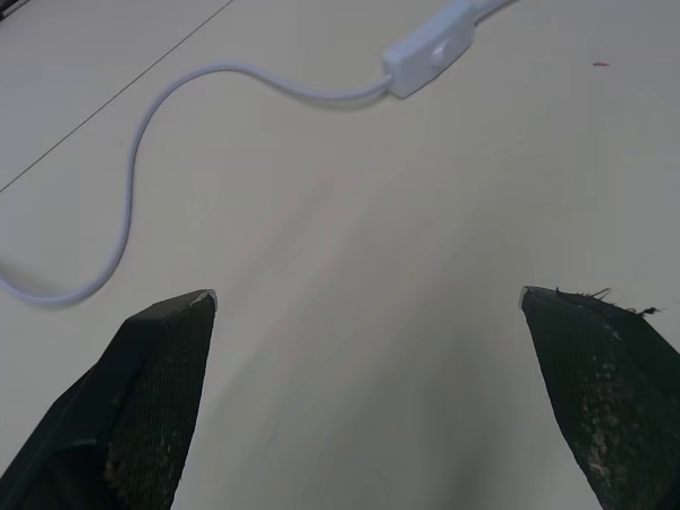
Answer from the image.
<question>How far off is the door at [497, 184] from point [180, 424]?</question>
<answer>This photo doesn't show any door.</answer>
<question>Depth of the switch at [430, 59] from the viewer?</question>
<answer>Maybe 23.2 centimetres.</answer>
